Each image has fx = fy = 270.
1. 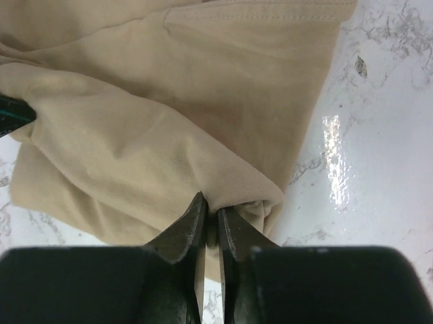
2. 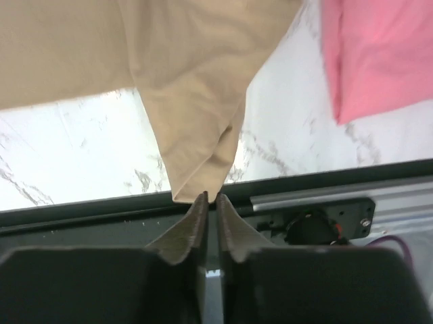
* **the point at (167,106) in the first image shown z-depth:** 19.4 centimetres.
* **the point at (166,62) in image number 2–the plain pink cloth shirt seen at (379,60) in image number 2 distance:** 21.4 centimetres.
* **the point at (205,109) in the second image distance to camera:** 26.8 centimetres.
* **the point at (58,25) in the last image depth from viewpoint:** 24.6 centimetres.
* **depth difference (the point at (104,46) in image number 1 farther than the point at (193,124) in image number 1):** 2.8 centimetres.
